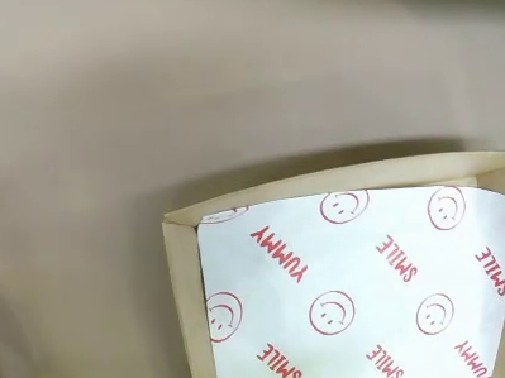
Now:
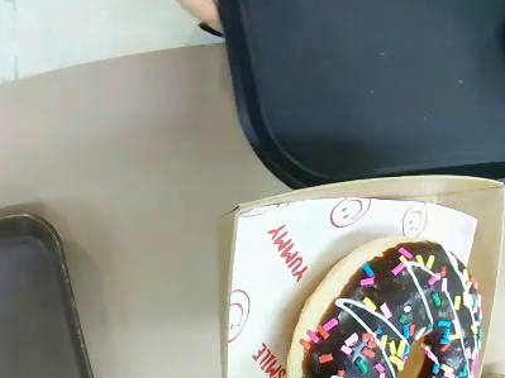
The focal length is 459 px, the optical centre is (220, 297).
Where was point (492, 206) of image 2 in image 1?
moved
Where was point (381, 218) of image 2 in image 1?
moved
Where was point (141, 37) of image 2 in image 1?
out of view
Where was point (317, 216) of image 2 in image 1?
moved
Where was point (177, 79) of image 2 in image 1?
out of view
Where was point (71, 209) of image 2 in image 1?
out of view
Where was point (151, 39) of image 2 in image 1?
out of view
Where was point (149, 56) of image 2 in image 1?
out of view
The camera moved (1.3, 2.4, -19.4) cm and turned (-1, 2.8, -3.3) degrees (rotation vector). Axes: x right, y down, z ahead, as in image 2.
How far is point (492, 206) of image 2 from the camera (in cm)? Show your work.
In image 1: it moved, so can't triangulate
Estimated depth ~ 16.6 cm
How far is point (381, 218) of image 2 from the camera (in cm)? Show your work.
In image 1: it moved, so can't triangulate
Estimated depth ~ 15.3 cm
